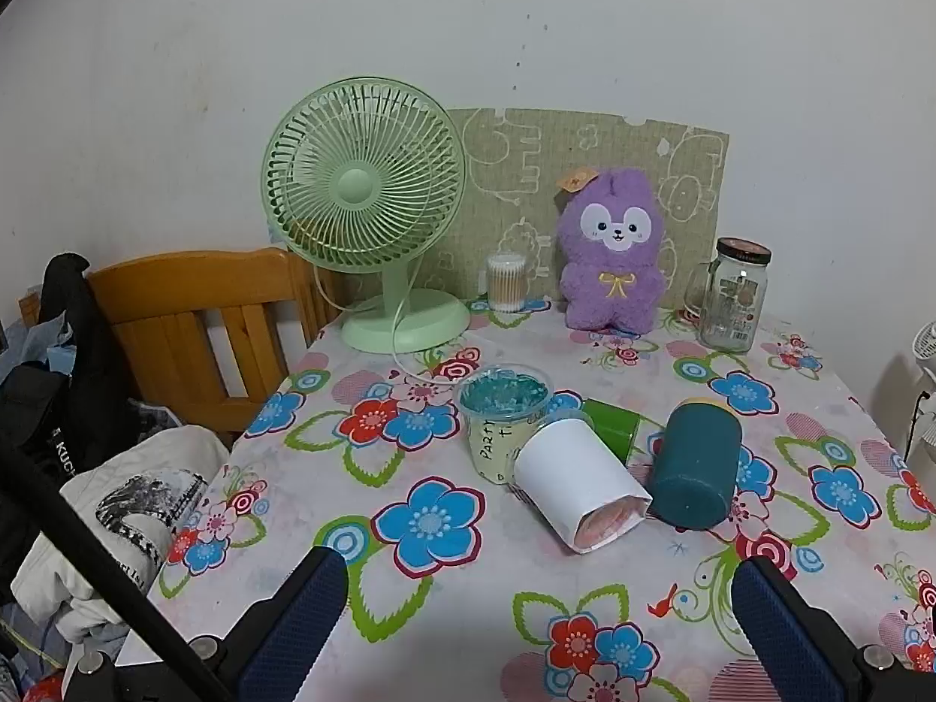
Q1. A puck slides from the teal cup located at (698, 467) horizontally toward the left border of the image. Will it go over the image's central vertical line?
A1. Yes

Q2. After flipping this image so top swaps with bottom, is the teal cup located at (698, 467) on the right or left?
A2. Right

